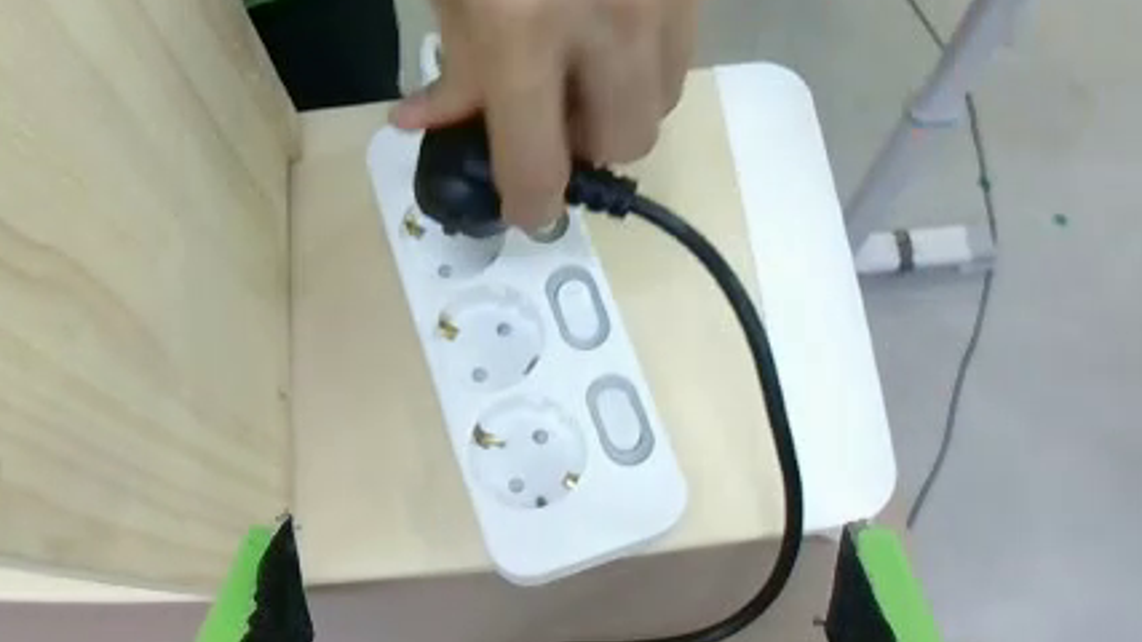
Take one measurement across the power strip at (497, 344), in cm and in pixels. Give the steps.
True size ~ 6.7 cm
Edge pixels: (431, 367), (616, 305)
Size in the image = sqrt((616 - 431)**2 + (367 - 305)**2) = 195 px
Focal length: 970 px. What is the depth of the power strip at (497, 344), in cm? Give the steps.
Distance from the camera = focal length * true size / size in the image = 970 * 6.7 / 195 = 33.3 cm
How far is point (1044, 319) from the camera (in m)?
1.337
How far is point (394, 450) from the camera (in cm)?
35.6
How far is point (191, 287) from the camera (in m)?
0.265
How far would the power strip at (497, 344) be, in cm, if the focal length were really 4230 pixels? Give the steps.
Distance from the camera = focal length * true size / size in the image = 4230 * 6.7 / 195 = 145.3 cm
